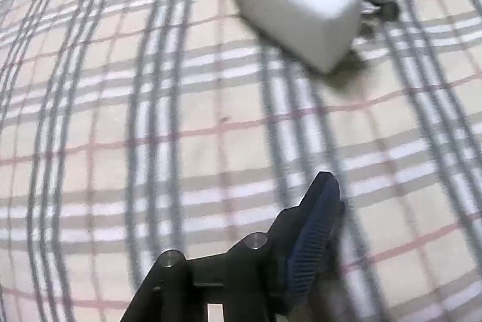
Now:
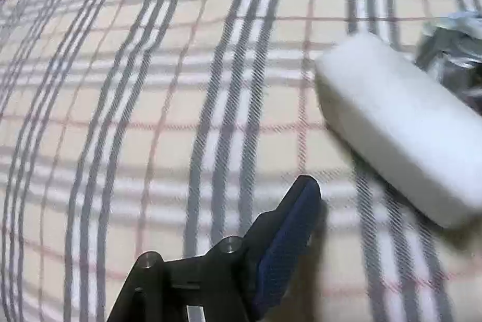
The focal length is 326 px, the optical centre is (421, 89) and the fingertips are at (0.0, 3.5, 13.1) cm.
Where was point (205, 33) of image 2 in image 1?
out of view
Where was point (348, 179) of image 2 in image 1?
[251, 44]
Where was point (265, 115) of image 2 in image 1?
[193, 15]
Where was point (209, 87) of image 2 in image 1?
[153, 5]
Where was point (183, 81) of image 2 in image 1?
[133, 5]
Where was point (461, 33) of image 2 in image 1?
out of view
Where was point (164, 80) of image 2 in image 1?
[117, 9]
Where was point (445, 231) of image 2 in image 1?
[327, 77]
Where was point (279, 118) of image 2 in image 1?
[204, 15]
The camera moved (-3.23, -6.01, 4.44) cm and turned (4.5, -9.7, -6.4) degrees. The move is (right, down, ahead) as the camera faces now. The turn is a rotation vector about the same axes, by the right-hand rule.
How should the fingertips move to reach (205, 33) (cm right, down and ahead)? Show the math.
In image 1: out of view, so can't triangulate
Estimated depth ≈ 16.3 cm
Right of the camera ≈ -13.0 cm
Down from the camera ≈ -3.4 cm
From the fingertips = (right, down, depth) − fingertips = (-13.0, -3.4, 16.3) − (0.0, 3.5, 13.1) = (-13.0, -6.9, 3.2) cm
Between the fingers? no
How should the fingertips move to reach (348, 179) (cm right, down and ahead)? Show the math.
In image 1: (251, 44)
Lens distortion: too large to triangulate
Estimated depth ≈ 13.9 cm
Right of the camera ≈ -3.3 cm
Down from the camera ≈ 4.0 cm
From the fingertips = (right, down, depth) − fingertips = (-3.3, 4.0, 13.9) − (0.0, 3.5, 13.1) = (-3.3, 0.5, 0.8) cm
Between the fingers? maybe
